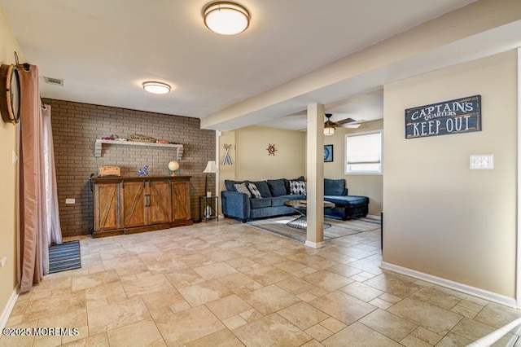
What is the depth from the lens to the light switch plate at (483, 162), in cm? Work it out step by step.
Edge pixels: (469, 161), (494, 161)
True size across the line of sight ≈ 23.0 cm
Apparent size = 494 - 469 = 25 px
Focal length ≈ 270 px
Distance = focal length · true size / apparent size = 270 · 23.0 / 25 = 248.4 cm
